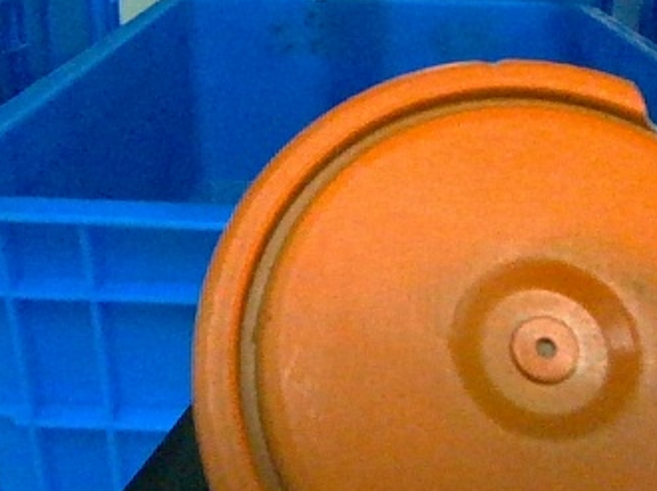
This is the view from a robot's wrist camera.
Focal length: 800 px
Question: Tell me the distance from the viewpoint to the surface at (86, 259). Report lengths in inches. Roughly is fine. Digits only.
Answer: 9

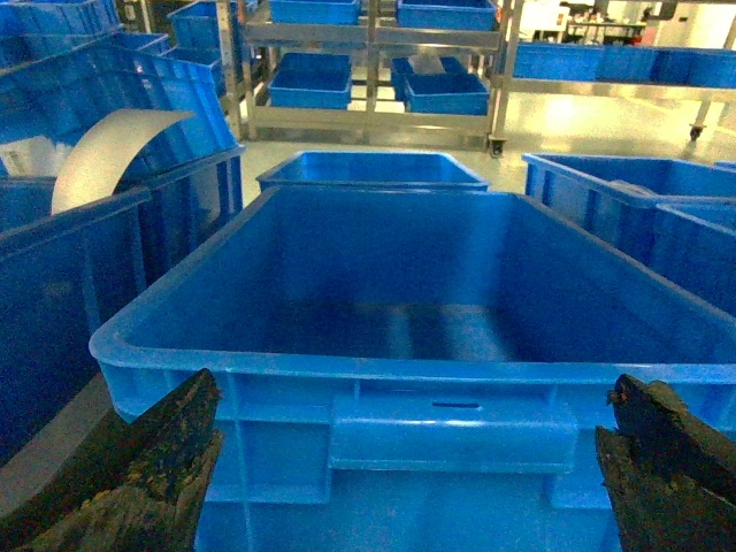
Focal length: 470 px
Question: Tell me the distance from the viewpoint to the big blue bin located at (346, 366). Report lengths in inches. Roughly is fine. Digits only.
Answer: 7

